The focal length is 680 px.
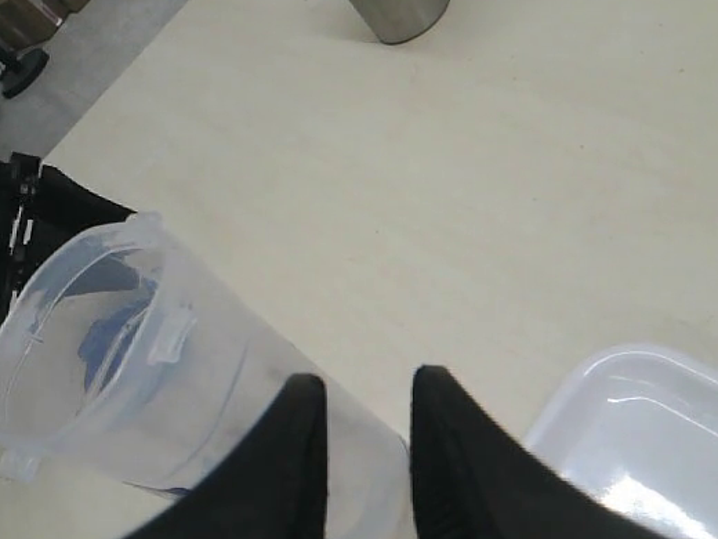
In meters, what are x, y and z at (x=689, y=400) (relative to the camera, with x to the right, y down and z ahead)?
(0.126, 0.050, 0.265)

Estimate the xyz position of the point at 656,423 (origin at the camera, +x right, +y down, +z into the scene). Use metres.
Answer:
(0.115, 0.059, 0.269)

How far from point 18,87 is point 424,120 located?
3109 millimetres

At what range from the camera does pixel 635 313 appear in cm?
30.0

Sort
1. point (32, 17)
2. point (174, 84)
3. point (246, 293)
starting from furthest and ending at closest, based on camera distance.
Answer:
point (32, 17), point (174, 84), point (246, 293)

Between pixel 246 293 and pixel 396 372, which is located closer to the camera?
pixel 396 372

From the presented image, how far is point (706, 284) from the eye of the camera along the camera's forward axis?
29.2cm

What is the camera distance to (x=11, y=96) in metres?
3.065

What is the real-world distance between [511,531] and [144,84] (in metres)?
0.716

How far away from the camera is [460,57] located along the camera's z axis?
0.458 meters

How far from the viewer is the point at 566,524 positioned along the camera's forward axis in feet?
0.223

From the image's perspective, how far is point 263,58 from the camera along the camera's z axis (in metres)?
0.601

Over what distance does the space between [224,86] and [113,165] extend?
0.133 meters

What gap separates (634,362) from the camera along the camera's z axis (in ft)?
0.919

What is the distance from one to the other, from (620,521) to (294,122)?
1.568 ft

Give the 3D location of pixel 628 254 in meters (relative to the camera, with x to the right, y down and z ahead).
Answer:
(0.123, -0.007, 0.316)

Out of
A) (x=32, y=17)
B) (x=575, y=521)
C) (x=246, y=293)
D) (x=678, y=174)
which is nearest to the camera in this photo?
(x=575, y=521)

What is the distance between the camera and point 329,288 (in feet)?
1.330

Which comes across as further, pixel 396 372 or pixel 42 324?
pixel 396 372

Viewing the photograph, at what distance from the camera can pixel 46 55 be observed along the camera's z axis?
10.200ft

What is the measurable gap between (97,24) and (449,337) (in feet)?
10.403

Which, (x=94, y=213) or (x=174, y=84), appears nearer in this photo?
(x=94, y=213)

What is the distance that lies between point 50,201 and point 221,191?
176 mm
